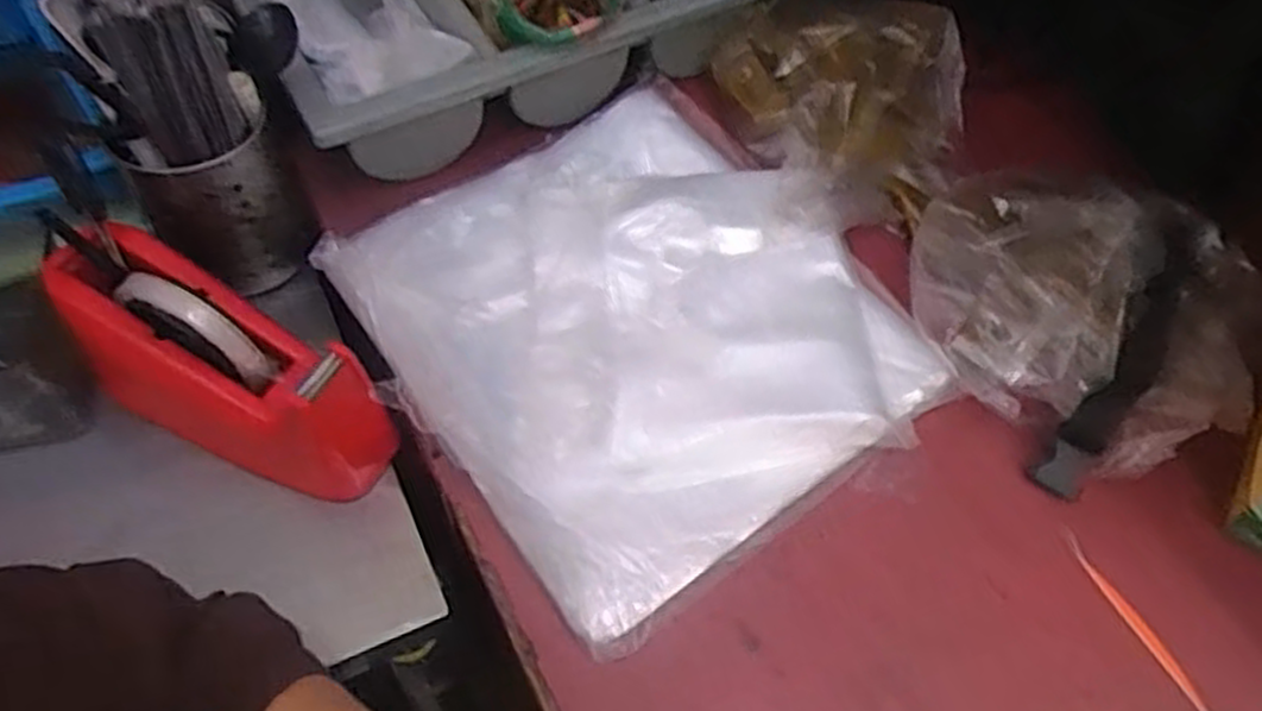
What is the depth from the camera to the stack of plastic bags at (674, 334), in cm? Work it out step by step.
Edges: (322, 239), (609, 650)
True size across the view: about 31.7 cm
Size in the image = sqrt((609 - 322)^2 + (650 - 239)^2) = 501 px
Focal length: about 920 px
Distance = focal length * true size / size in the image = 920 * 31.7 / 501 = 58.2 cm
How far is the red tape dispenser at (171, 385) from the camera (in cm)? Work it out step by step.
Edges: (42, 266), (389, 465)
True size across the view: about 23.7 cm
Size in the image = sqrt((389 - 42)^2 + (465 - 266)^2) = 400 px
Distance = focal length * true size / size in the image = 920 * 23.7 / 400 = 54.5 cm
